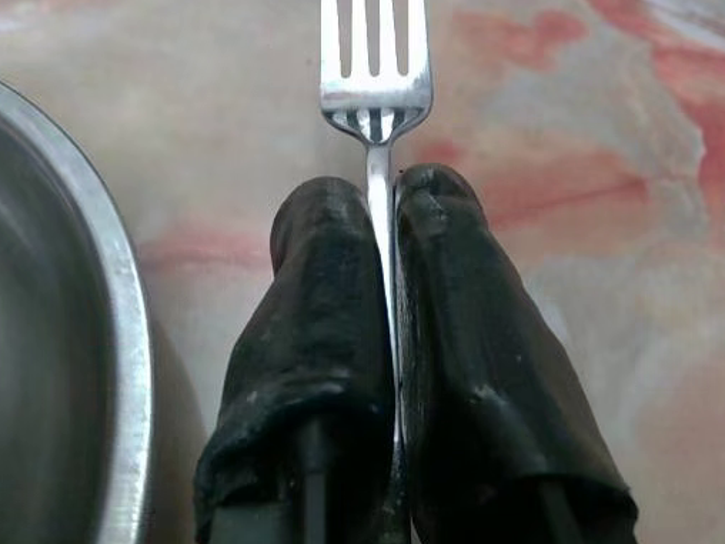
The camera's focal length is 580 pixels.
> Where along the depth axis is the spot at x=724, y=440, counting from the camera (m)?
0.122
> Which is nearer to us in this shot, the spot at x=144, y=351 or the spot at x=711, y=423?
spot at x=144, y=351
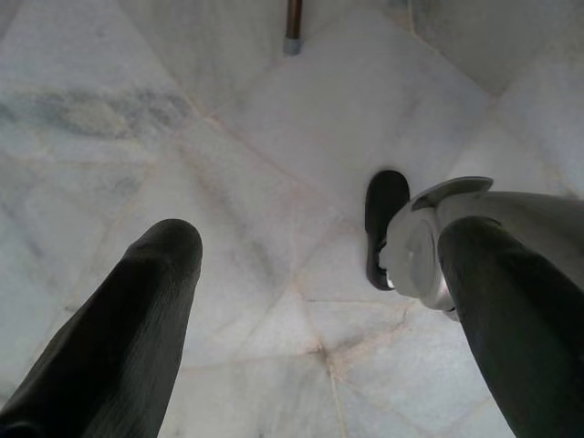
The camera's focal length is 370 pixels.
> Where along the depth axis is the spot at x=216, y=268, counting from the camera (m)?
0.613
